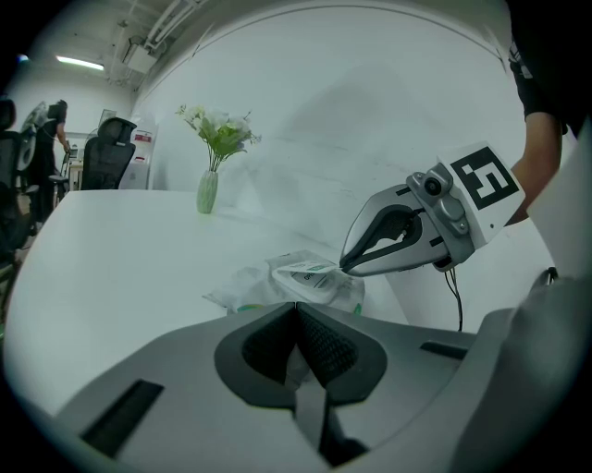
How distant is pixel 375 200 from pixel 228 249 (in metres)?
0.26

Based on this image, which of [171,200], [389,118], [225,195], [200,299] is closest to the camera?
[200,299]

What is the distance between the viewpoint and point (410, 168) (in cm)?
34.9

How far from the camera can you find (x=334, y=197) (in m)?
0.45

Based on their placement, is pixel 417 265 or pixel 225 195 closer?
pixel 417 265

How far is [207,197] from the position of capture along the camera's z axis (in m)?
0.37

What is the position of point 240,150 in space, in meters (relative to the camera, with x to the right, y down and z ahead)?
(-0.187, -0.283, 0.402)

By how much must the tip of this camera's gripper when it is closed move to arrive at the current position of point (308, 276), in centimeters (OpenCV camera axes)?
(0.5, -0.6, 4.7)

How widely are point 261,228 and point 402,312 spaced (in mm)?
427

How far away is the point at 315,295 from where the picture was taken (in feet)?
0.45

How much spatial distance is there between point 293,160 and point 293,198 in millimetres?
142

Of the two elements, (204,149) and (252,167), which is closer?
(252,167)

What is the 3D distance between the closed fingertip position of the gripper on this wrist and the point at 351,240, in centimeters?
7.6

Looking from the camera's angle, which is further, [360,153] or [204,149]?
[204,149]

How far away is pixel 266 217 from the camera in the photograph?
21.67 inches

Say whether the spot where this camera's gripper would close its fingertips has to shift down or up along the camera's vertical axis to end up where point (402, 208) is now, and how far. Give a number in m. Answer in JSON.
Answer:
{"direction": "up", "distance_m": 0.083}

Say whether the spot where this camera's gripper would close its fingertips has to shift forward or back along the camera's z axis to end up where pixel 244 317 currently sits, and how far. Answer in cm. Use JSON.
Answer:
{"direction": "back", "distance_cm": 3.2}

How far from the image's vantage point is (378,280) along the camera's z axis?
13.56 inches

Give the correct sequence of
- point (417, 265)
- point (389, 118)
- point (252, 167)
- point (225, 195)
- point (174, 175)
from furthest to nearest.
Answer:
point (174, 175) > point (225, 195) > point (252, 167) > point (389, 118) > point (417, 265)

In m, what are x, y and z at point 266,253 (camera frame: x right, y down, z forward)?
(-0.065, 0.039, 0.292)

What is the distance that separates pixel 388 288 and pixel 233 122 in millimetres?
566

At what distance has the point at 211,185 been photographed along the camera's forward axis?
14.19 inches

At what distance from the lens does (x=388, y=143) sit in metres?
0.36

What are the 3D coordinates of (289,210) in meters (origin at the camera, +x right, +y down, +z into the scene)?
(-0.028, -0.094, 0.512)

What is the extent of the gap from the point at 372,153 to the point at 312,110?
0.28m

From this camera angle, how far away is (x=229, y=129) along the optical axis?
0.27 m

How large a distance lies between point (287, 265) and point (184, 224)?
0.29 metres
